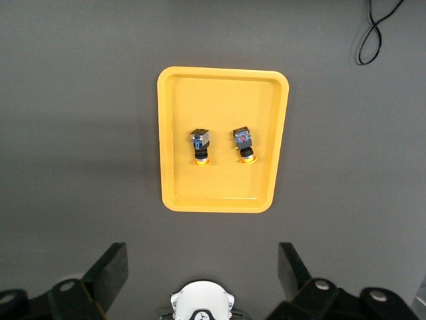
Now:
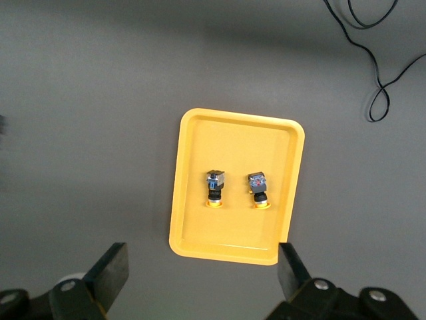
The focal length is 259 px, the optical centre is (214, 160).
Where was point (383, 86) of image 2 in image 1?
[375, 23]
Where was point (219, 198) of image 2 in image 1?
[205, 156]
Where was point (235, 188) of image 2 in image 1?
[221, 144]
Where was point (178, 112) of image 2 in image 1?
[153, 70]
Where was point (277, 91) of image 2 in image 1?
[259, 38]
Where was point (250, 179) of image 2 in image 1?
[235, 135]
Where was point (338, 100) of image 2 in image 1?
[325, 43]
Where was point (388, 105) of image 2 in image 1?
[379, 44]
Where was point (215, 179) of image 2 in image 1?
[200, 139]
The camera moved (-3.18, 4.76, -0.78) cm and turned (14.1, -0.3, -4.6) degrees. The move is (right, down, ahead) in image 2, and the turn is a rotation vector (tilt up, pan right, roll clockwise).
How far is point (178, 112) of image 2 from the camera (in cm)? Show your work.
Same point in image 1: (153, 70)
Lens distortion: small
With the camera's turn undone = (153, 70) rotated by (-14.1, 0.3, 4.6) degrees = (162, 133)
Parallax in y = 133 − 112 = 21 px
Pixels from centre = 133 − 160 = -27 px
Depth = (focal length × move down − pixels from centre × move ahead) ÷ parallax = (259 × 4.76 − (-27) × (-0.78)) ÷ 21 = (1232.84 − 21.06) ÷ 21 = 1211.78 ÷ 21 = 57.7 cm
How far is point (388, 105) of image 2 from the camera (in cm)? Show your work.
Same point in image 1: (379, 44)
Lens distortion: small
With the camera's turn undone = (379, 44) rotated by (-14.1, 0.3, 4.6) degrees = (375, 126)
Parallax in y = 126 − 105 = 21 px
Pixels from centre = 126 − 160 = -34 px
Depth = (focal length × move down − pixels from centre × move ahead) ÷ parallax = (259 × 4.76 − (-34) × (-0.78)) ÷ 21 = (1232.84 − 26.52) ÷ 21 = 1206.32 ÷ 21 = 57.4 cm
